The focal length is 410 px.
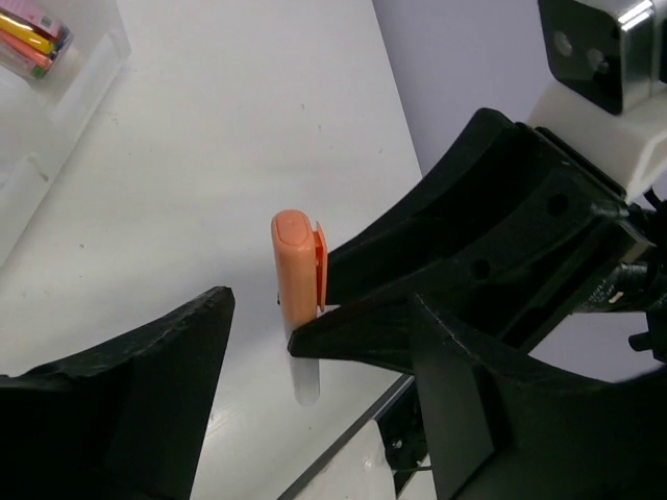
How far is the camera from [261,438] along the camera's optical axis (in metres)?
0.395

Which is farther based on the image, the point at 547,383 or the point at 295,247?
the point at 295,247

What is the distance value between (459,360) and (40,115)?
279 mm

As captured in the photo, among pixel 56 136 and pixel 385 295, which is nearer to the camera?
pixel 385 295

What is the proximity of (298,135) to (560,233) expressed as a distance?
1.409ft

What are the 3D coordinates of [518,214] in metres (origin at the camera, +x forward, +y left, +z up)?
(0.144, -0.065, 0.014)

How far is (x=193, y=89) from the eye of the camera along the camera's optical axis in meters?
0.408

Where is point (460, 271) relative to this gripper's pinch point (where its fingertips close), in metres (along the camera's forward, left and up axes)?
(0.000, -0.052, 0.010)

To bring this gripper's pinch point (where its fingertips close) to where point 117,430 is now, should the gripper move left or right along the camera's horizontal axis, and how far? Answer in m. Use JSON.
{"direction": "left", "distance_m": 0.033}

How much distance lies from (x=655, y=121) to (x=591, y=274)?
0.181 ft

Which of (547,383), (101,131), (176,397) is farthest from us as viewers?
(101,131)

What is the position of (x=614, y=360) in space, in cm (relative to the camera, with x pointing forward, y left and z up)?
(70.0, -48.6, -18.5)

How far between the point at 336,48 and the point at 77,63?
425 millimetres

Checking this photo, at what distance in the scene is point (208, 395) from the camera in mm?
126

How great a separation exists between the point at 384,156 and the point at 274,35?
25.2 cm

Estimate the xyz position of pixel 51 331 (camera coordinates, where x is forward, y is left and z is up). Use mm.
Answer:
(281, 195, -54)

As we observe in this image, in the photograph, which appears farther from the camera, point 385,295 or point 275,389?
point 275,389

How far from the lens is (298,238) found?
139 millimetres

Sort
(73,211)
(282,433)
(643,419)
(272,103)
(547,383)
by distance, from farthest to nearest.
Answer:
(272,103) > (282,433) > (73,211) > (547,383) > (643,419)

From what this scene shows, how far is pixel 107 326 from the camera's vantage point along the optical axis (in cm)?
30.8

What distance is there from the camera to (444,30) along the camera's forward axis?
2.396 feet

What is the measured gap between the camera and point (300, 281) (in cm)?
14.7

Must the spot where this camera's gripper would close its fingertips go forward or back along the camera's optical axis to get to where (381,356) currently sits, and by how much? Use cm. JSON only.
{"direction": "forward", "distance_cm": 2.9}

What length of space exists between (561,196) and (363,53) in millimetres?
639

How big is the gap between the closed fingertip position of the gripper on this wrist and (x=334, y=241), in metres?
0.388

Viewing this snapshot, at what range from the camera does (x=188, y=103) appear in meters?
0.401

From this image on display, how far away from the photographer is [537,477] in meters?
0.059
